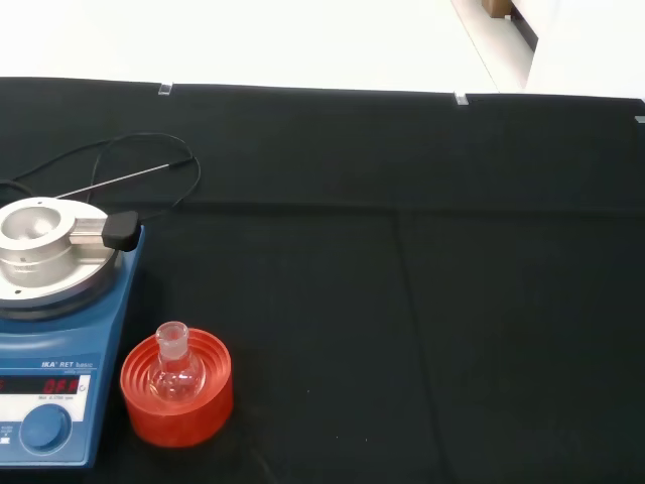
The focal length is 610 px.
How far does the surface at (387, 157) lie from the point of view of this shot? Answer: 922 mm
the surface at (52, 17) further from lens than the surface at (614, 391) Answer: yes
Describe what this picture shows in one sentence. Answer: A small clear glass flask sits in a red round holder next to a blue IKA hotplate with a metal block on top, on a black-covered surface.
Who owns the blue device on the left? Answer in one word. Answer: Unknown
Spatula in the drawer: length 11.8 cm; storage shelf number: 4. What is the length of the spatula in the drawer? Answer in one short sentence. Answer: The spatula in the drawer is 11.8 cm long.
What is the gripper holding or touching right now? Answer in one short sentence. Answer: No gripper is visible in the photo, and nothing appears to be held.
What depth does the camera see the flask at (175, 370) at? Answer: 537 mm
